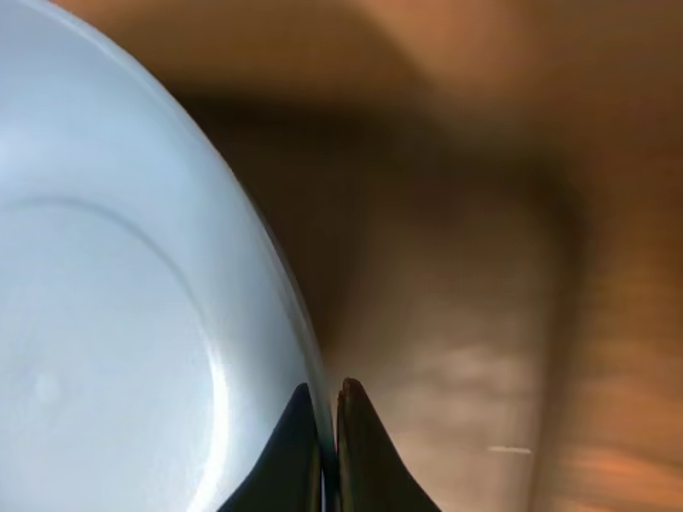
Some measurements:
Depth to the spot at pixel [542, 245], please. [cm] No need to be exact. 17 cm
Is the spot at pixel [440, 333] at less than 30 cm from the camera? yes
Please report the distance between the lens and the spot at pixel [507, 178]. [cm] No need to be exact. 17 cm
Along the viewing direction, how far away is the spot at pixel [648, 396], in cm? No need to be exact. 17 cm
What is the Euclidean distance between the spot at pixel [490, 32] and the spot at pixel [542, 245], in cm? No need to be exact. 8 cm
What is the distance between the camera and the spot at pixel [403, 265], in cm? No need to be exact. 18 cm
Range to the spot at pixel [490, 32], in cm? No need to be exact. 18 cm
